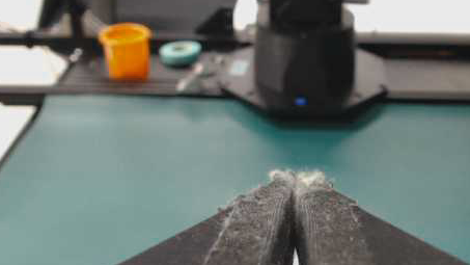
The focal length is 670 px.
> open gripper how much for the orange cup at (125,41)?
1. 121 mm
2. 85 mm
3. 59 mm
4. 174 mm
3
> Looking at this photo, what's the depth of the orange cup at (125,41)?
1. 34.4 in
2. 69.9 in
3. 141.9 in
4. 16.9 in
1
